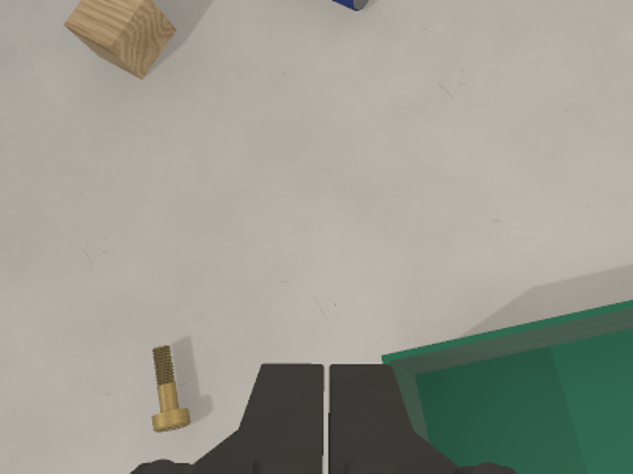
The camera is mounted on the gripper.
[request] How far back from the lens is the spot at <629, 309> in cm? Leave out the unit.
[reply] 21.3
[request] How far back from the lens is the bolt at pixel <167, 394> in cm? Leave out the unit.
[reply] 29.7
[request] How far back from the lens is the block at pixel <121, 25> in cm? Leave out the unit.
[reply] 32.8
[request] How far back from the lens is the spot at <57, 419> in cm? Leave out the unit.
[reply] 32.0
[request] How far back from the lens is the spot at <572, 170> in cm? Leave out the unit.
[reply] 28.7
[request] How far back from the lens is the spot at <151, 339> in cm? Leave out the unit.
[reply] 31.7
